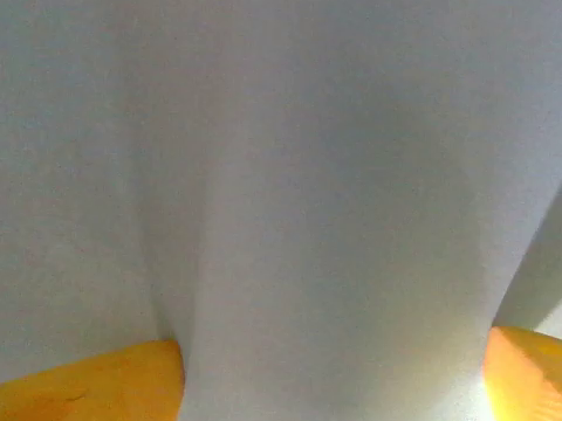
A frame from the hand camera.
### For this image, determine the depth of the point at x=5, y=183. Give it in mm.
82mm

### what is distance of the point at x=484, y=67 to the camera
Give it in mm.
66mm

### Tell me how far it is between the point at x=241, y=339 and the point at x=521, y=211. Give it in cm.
5.8cm

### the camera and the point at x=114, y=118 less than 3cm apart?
No

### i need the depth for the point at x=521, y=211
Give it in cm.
7.6cm

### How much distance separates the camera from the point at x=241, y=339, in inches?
3.7in

